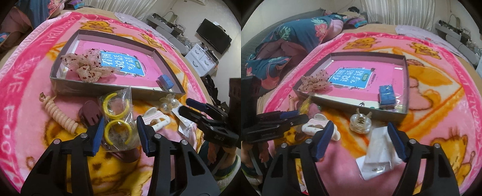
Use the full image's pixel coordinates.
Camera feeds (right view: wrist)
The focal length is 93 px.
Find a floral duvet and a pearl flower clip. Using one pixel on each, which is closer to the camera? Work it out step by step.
Floral duvet: pixel (298, 39), depth ≈ 35.7 cm
Pearl flower clip: pixel (360, 123), depth ≈ 13.9 cm
Depths: 13.9 < 35.7
Closer: pearl flower clip
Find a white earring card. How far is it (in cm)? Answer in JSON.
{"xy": [379, 152], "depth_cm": 10.8}
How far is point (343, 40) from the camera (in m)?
0.544
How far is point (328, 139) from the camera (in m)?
0.092
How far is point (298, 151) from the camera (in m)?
0.060
